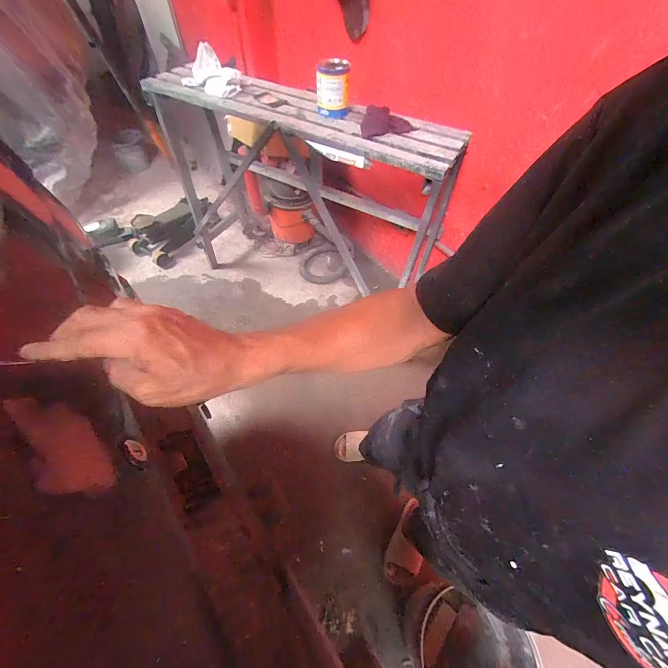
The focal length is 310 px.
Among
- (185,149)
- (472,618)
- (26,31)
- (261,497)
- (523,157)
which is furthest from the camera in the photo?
(185,149)

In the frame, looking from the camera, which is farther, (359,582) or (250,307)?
(250,307)

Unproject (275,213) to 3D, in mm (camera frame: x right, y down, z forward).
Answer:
(-313, -650, 1668)

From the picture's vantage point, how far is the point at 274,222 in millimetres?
1717

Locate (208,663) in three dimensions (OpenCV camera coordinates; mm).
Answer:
(-189, 497, 467)

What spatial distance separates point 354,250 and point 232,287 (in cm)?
75.9

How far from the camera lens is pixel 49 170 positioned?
1937mm

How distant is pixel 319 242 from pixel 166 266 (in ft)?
3.065

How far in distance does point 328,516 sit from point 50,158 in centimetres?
254.7

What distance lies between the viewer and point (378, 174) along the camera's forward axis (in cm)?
134.8

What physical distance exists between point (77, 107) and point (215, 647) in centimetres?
256.9

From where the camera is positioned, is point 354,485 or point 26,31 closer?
point 354,485

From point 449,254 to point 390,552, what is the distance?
1204 mm

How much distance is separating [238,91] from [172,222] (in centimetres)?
94.9

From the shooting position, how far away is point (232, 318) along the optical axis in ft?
5.435

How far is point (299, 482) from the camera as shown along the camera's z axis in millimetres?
1272

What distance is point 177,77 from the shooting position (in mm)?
1091

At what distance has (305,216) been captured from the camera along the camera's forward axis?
1722mm

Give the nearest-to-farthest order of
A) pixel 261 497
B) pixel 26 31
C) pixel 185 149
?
pixel 261 497 < pixel 26 31 < pixel 185 149

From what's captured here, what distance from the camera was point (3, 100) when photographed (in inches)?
61.79

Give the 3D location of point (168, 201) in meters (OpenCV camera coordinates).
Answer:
(-1.163, -0.934, 2.182)

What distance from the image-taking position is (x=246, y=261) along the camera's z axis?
74.79 inches

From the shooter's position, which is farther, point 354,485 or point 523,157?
point 354,485
